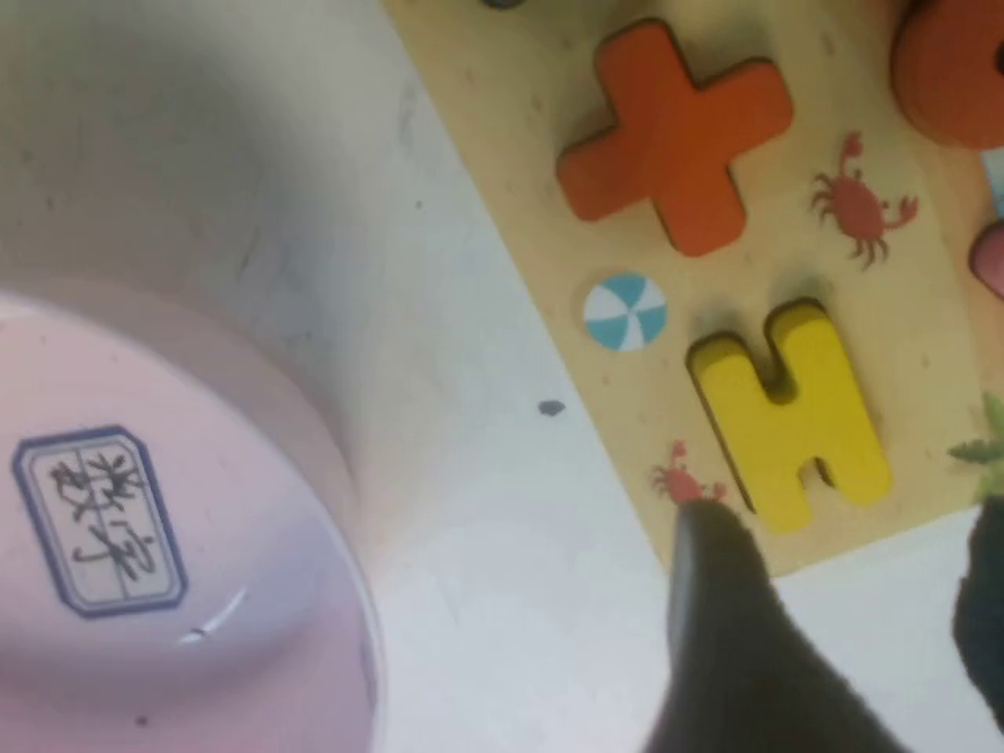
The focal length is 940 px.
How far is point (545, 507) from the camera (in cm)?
17.9
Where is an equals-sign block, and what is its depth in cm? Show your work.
Position in the image: (793, 411)
Edges: (723, 448), (859, 390)
Apparent size = sqrt((859 - 723)^2 + (448 - 390)^2) = 148 px
Actual size ≈ 2.4 cm
Depth = focal length * actual size / apparent size = 940 * 2.4 / 148 = 15.2 cm
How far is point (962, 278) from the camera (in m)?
0.155
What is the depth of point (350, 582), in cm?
17.5
